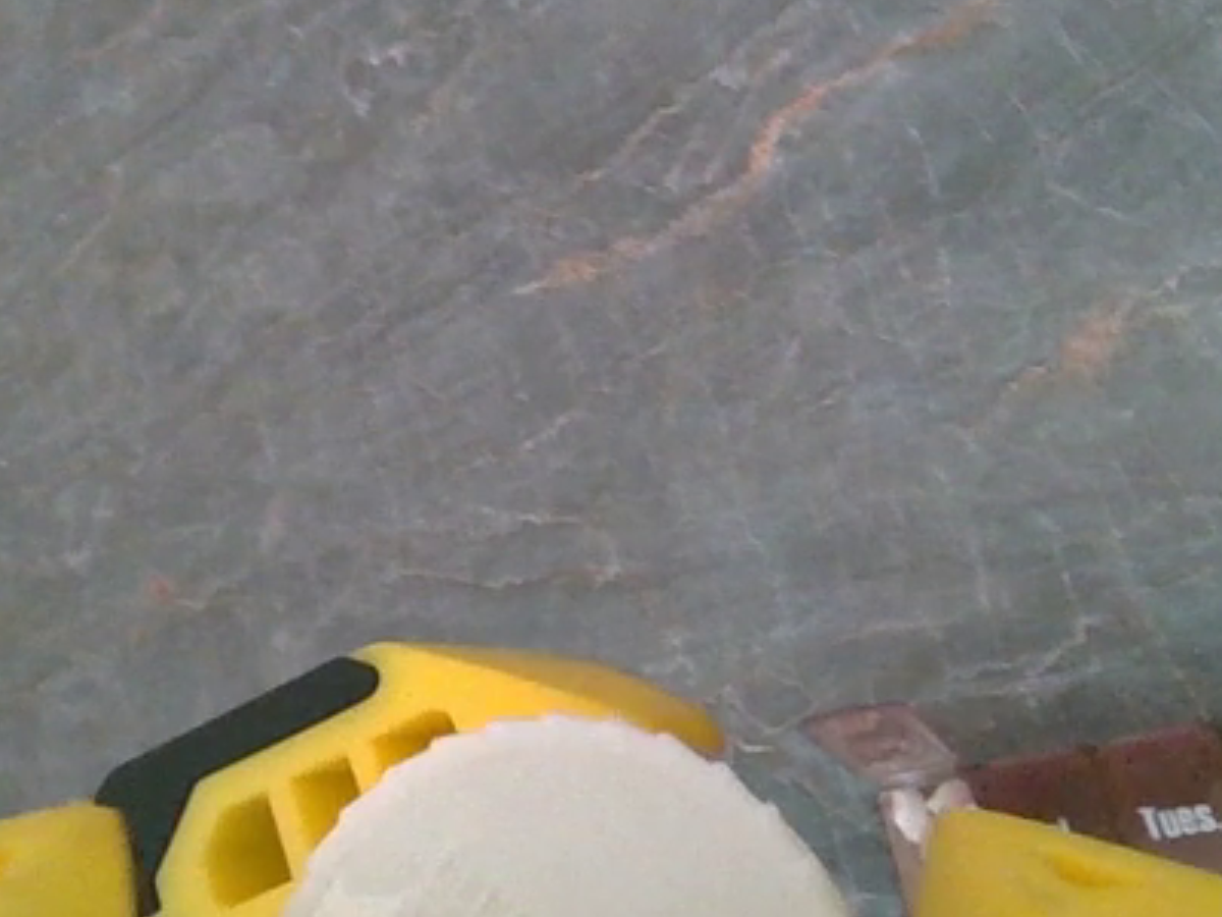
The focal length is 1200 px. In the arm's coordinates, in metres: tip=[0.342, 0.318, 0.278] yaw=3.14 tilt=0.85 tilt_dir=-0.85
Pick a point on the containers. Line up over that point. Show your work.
Containers: at (1153, 796)
Where the gripper would land: (527, 867)
Offset right in the image ≈ 0.005 m
Offset up in the image ≈ -0.025 m (measured parallel to the ground, though from here the point appears above the landing spot)
Image right, in the arm's axes = (cos(yaw), sin(yaw)) = (cos(3.14), sin(3.14)) = (-1.000, 0.002)
Image up, in the arm's axes = (-sin(yaw), cos(yaw)) = (-0.002, -1.000)
Move = offset right · image right + offset up · image up = 0.005 · (-1.000, 0.002) + (-0.025) · (-0.002, -1.000) = (-0.005, 0.025) m
Target = tip + move = (0.342, 0.318) + (-0.005, 0.025) = (0.337, 0.343) m
Length of the move = √((-0.005)² + 0.025²) = 0.025 m
Lined up already (within 0.02 m)? 0.025 ≥ 0.02, so no
